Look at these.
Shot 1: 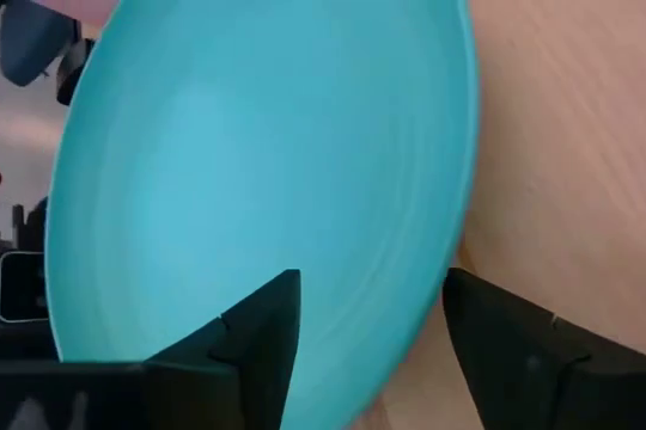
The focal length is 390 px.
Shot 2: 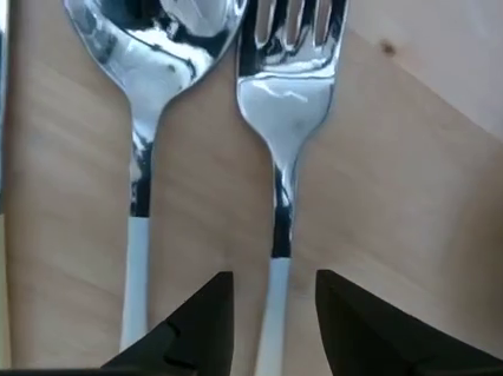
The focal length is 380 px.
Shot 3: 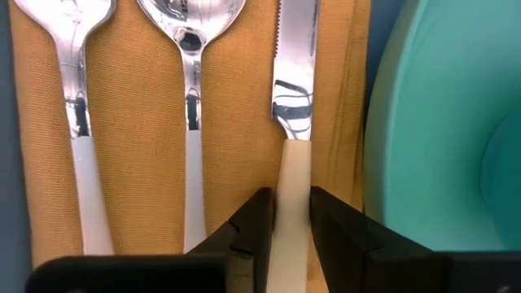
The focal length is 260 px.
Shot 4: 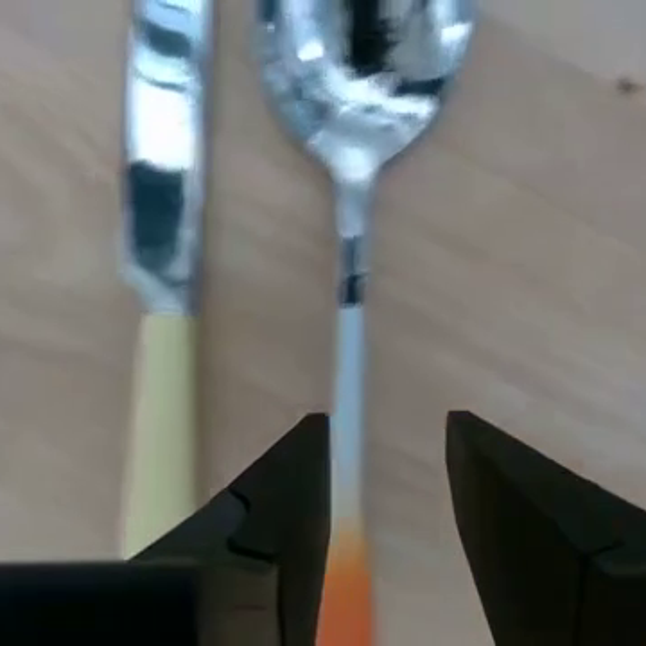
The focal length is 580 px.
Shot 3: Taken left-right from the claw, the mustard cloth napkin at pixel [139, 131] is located forty-nine millimetres left.
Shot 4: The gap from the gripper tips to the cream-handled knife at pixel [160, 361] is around fifty-three millimetres.
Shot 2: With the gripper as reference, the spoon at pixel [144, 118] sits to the left.
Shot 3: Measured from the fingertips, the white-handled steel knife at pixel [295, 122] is thirty-two millimetres away.
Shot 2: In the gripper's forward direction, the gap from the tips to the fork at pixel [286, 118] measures six millimetres.
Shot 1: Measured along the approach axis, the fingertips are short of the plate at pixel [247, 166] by seventy-six millimetres.
